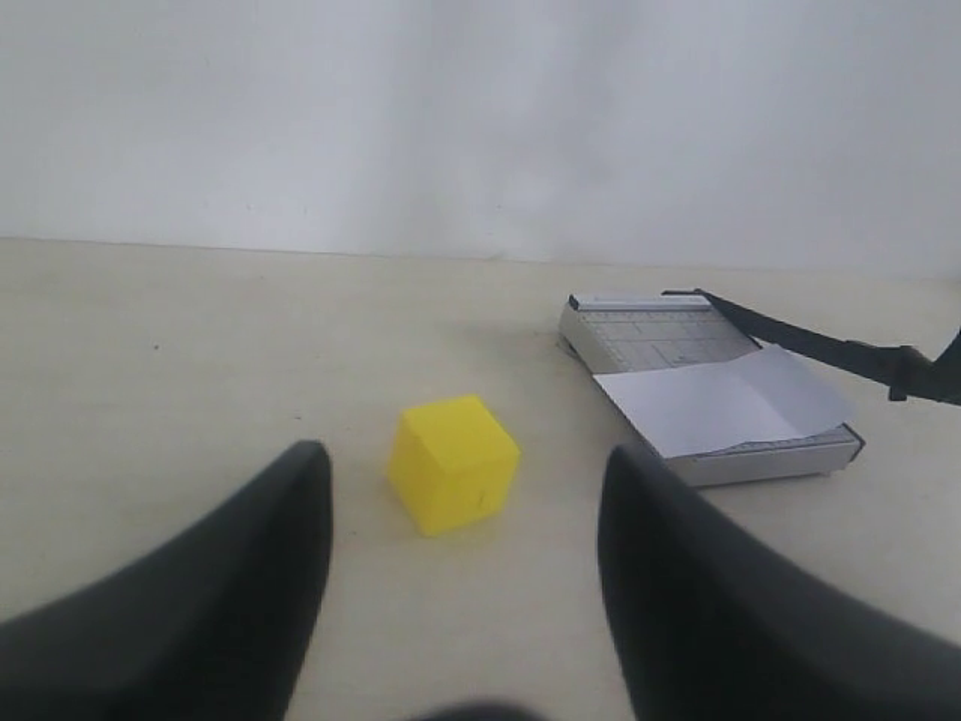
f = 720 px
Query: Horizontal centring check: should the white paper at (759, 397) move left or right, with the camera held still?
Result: left
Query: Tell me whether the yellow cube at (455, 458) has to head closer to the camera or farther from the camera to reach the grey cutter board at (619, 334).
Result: farther
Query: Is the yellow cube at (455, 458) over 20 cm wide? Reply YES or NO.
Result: NO
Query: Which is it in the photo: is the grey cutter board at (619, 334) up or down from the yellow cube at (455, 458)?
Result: up
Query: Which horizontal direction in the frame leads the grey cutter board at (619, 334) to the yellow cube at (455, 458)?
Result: left
